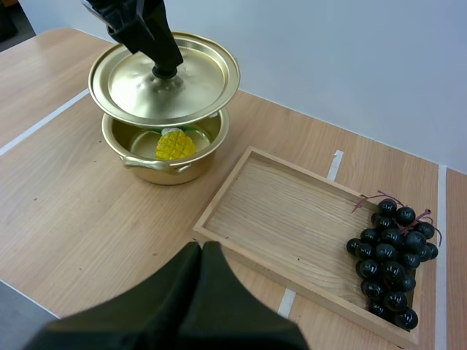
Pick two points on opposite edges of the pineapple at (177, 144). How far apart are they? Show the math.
Physical size ≈ 4.9 cm
Edges: (157, 144), (194, 144)
Apparent size = 194 - 157 = 37 px
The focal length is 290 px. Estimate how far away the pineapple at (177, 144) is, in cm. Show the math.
Distance = focal length · physical size / apparent size = 290 · 4.9 / 37 = 38.4 cm
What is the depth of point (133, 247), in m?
0.34
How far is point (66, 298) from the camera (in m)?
0.30
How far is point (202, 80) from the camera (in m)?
0.34
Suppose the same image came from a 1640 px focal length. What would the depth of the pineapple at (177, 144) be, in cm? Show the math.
Distance = focal length · physical size / apparent size = 1640 · 4.9 / 37 = 217.2 cm
